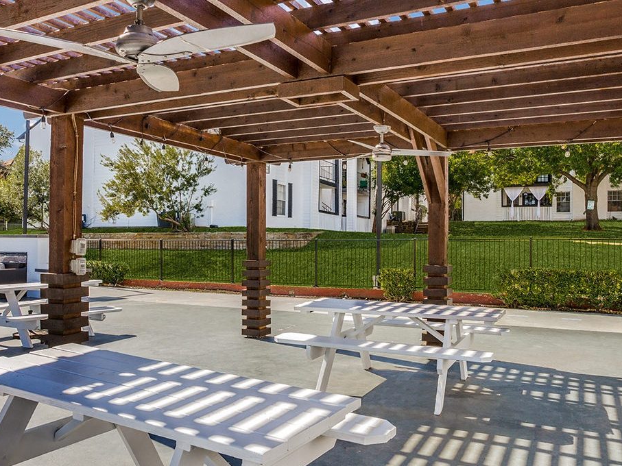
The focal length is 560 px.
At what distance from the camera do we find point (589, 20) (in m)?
3.83

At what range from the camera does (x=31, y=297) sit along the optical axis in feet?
42.3

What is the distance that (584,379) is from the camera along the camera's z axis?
620 centimetres

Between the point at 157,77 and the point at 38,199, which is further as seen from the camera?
the point at 38,199

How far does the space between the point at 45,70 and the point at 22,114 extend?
1148 millimetres

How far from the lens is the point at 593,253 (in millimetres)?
16413

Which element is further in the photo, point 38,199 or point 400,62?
point 38,199

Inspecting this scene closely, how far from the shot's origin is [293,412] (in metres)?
2.55

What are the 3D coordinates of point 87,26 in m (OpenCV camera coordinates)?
(-1.72, -1.59, 4.26)

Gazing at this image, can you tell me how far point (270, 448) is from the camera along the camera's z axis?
83.2 inches

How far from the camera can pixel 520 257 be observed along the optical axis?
1657 cm

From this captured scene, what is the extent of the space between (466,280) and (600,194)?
2250 centimetres

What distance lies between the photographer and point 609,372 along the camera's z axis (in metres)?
6.51

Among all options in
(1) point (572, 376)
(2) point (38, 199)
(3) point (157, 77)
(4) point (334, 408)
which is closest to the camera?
(4) point (334, 408)

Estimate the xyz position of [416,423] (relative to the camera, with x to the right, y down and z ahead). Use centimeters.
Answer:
(84, 153, 457)

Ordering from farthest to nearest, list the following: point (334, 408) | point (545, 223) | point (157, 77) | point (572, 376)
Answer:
point (545, 223), point (572, 376), point (157, 77), point (334, 408)

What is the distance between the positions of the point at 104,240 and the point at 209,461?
1715 centimetres

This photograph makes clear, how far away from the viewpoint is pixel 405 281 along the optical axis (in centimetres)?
1294

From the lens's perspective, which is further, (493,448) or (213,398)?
(493,448)

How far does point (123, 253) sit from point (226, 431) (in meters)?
17.7

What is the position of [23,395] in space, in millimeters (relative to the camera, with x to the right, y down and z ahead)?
(-1458, 825, 2783)

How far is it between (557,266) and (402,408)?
11.6m

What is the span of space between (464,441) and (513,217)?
31768mm
